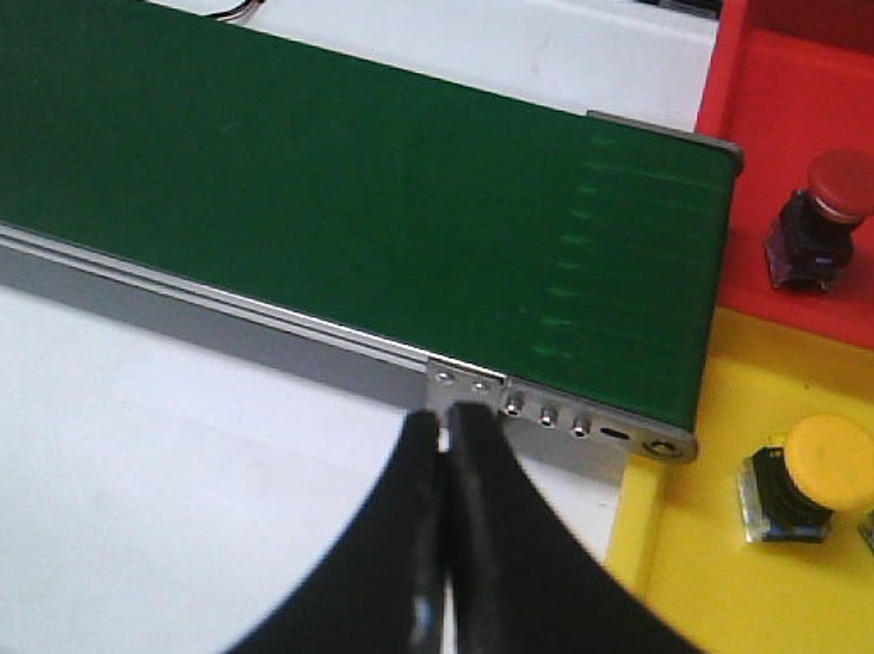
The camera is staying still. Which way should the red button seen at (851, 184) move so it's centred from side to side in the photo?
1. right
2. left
2

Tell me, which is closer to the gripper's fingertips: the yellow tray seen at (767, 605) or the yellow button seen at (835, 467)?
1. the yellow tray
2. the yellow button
2

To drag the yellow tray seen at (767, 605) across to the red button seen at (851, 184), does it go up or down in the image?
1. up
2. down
1

